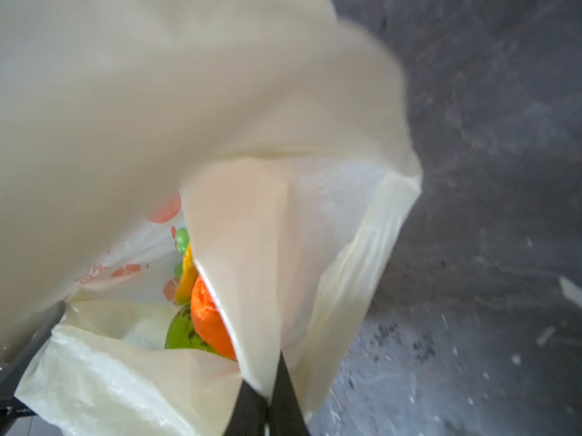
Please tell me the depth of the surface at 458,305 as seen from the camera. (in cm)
12.0 cm, roughly.
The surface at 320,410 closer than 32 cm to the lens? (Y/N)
Y
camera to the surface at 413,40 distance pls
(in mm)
It's about 162 mm away.
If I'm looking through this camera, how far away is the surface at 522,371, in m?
Around 0.102 m.
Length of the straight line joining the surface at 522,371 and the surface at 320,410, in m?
Close to 0.112 m.
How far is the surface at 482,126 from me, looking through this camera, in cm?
It's 12.6 cm away.
